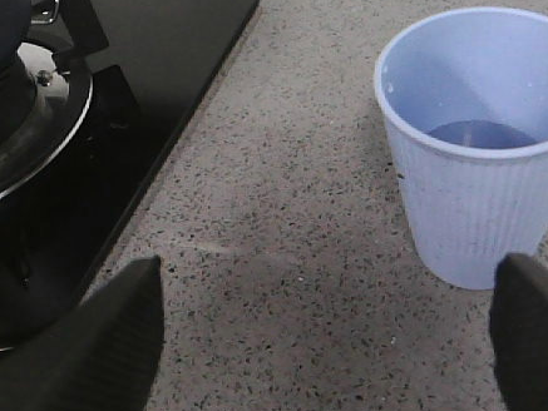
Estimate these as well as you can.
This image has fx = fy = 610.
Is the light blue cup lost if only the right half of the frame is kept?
no

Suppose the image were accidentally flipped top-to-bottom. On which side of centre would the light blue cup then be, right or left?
right

